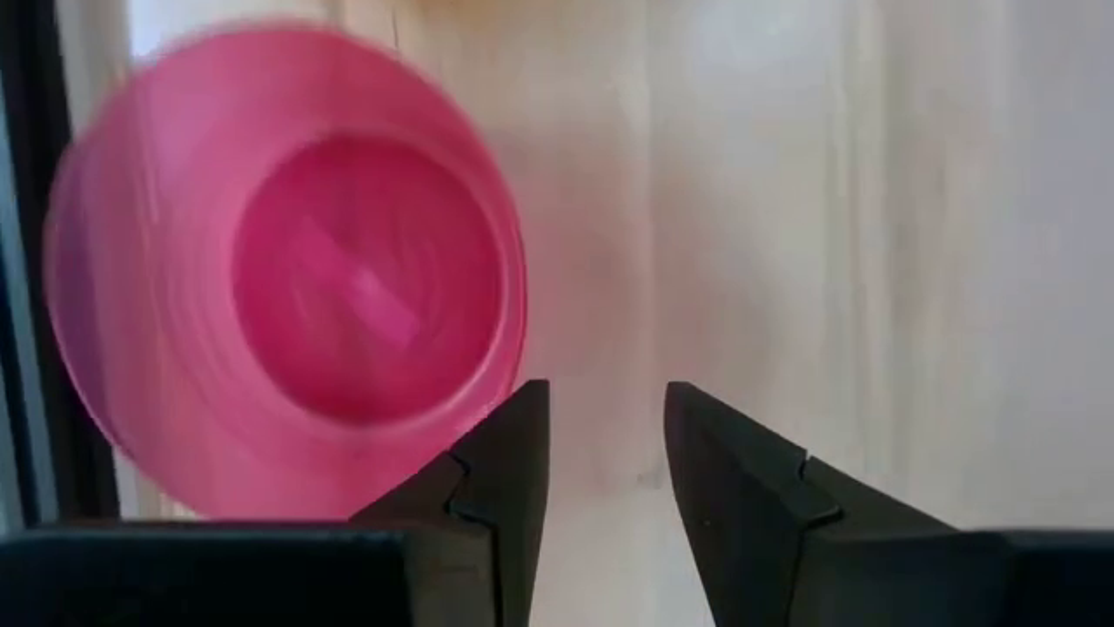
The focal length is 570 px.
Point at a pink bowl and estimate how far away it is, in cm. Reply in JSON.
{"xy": [286, 270], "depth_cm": 17.5}
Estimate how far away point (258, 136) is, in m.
0.164
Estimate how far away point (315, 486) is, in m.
0.169
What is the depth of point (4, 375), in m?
0.187
